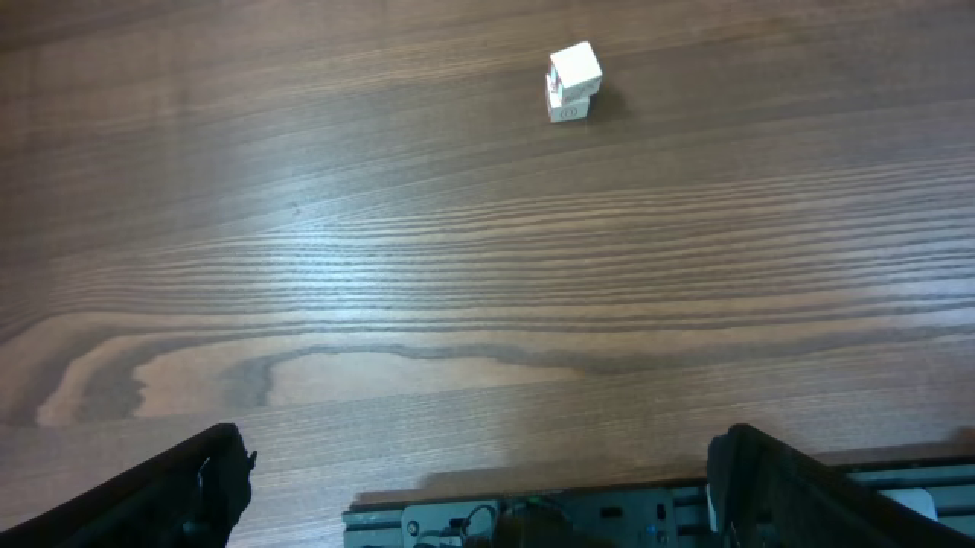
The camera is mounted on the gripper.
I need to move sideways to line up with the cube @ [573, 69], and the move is 6.3 cm to the right.
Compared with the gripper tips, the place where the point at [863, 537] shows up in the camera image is lower.
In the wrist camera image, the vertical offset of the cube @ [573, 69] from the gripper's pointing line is 4.9 cm up.
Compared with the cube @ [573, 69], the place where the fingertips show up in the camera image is lower.
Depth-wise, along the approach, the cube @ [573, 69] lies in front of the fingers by 32.0 cm.
